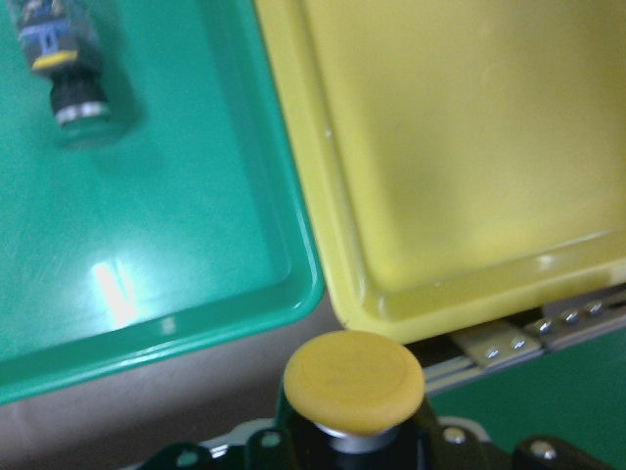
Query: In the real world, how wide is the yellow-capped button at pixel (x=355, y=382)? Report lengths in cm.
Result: My estimate is 3.7 cm.
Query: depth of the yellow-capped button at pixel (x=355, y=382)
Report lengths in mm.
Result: It's about 122 mm away.
